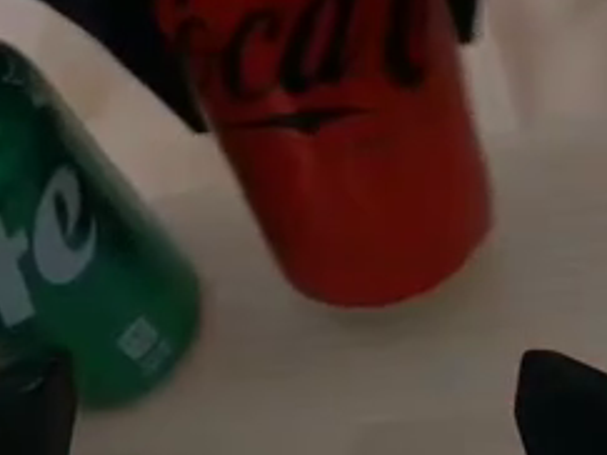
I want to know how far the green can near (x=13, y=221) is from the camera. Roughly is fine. I'd say 172 millimetres.
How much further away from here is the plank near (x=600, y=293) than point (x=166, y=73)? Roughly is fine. Something like 41 millimetres.
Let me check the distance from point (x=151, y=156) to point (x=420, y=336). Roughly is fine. About 171 millimetres apart.
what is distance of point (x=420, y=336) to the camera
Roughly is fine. Roughly 244 millimetres from the viewpoint.
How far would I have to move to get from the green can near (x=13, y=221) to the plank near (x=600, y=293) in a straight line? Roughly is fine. Around 162 millimetres.
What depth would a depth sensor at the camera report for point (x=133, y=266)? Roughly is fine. I'd say 215 millimetres.
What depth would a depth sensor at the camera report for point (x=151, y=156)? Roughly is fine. Close to 363 millimetres.
